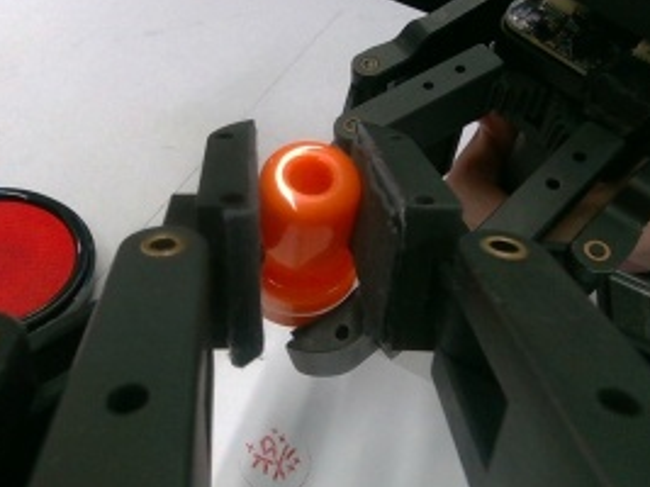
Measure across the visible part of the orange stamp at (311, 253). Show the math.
Real size ≈ 3.5 cm
Edges: (311, 142), (311, 317)
Size in the image = 317 − 142 = 175 px
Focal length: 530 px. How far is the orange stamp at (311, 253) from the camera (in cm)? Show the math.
Depth = focal length × real size / size in the image = 530 × 3.5 / 175 = 10.6 cm
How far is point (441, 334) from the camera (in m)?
0.082
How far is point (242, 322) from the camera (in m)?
0.085
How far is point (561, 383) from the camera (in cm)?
5.3
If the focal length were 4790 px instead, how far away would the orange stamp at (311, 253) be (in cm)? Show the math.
Depth = focal length × real size / size in the image = 4790 × 3.5 / 175 = 95.8 cm
